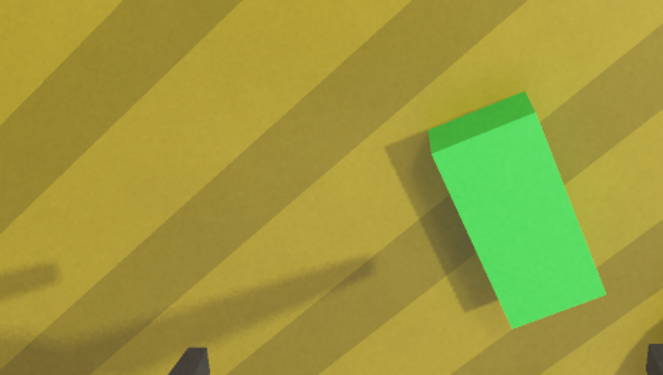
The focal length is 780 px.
1. How far from the camera would you say the block @ (516,209) is? Use cm. Say it as you would aloud.
twenty-three centimetres
2. Please report the distance between the lens and the surface at (270,259). Use cm. Say it as you would aloud.
twenty-six centimetres
3. Does the surface at (203,40) lie beyond 60 centimetres of the camera? Answer yes or no.
no
4. How far is the surface at (510,141) from where the picture was taken? Use cm. Say it as you would aloud.
twenty-two centimetres
5. I'd like to know the distance between the block @ (516,209) and the surface at (426,362). Use cm. Say it as you would aloud.
eight centimetres
6. Is the surface at (251,262) less than 11 centimetres away from where the picture was taken? Answer yes or no.
no
7. What's the camera depth reading for the surface at (426,362)? Use cm. Say it as you would aloud.
twenty-eight centimetres
